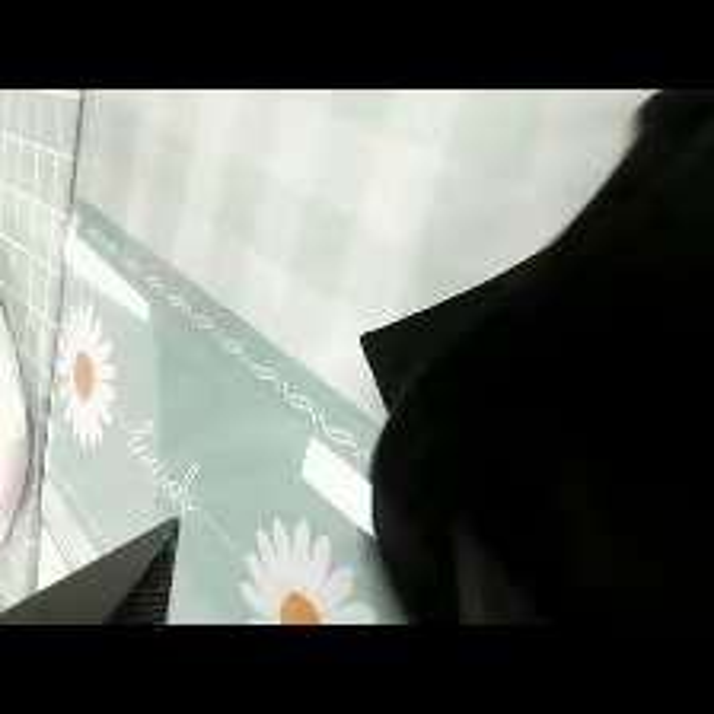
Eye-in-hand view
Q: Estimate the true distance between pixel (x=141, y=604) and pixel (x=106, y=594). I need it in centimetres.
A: That's roughly 1.9 centimetres.
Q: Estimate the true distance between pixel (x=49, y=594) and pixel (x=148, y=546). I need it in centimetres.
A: That's roughly 3.2 centimetres.
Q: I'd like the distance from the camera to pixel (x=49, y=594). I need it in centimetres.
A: 14.2 centimetres or so.
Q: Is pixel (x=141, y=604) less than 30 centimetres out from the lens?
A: Yes.
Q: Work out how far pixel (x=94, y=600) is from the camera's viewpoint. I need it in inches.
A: Estimated at 5.5 inches.
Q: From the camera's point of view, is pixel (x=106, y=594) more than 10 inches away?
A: No.
